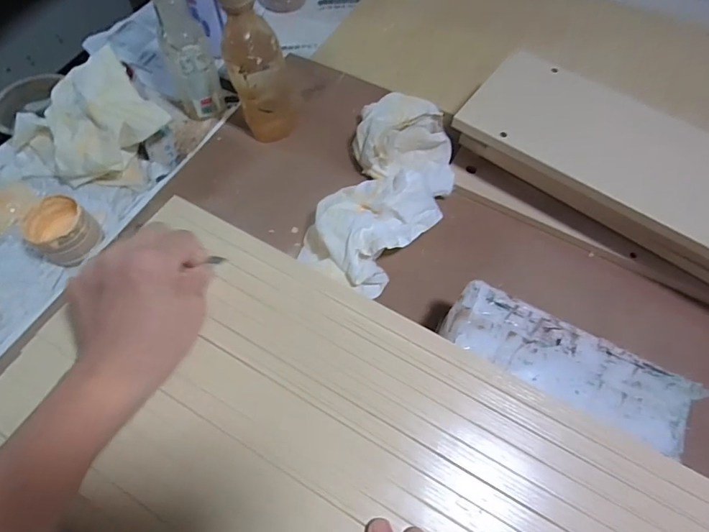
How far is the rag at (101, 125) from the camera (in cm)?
58.7
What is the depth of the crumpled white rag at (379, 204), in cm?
56.0
